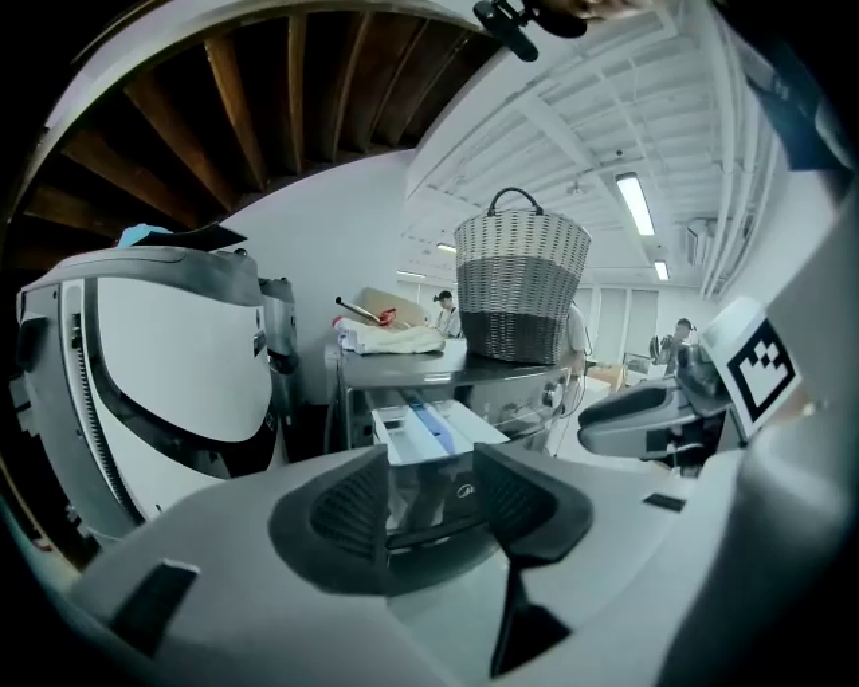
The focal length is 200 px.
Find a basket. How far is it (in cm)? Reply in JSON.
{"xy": [520, 260], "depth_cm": 47.4}
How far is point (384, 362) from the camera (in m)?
0.421
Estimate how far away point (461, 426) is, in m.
0.315
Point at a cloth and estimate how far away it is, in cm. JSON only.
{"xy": [359, 337], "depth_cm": 52.3}
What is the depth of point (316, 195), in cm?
121.5
